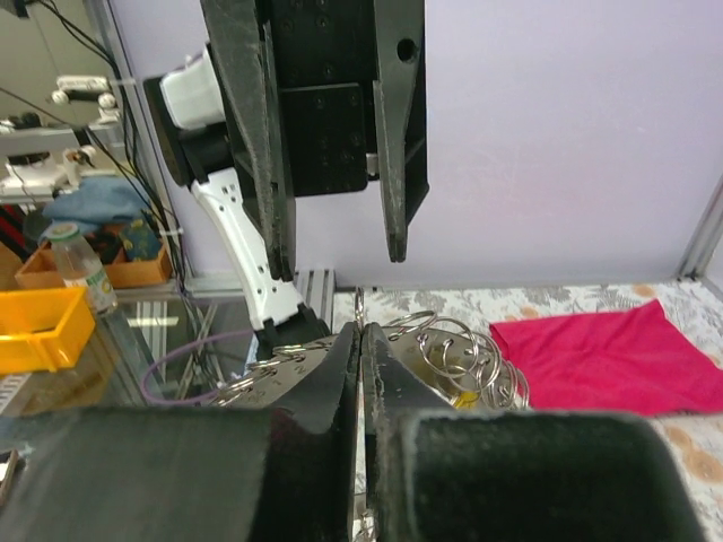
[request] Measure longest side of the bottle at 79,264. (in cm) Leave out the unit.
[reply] 17.1
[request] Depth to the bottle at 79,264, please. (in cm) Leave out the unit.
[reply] 72.7
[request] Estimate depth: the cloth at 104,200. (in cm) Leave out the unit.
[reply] 95.4
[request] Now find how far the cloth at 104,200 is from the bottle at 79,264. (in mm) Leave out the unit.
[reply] 286
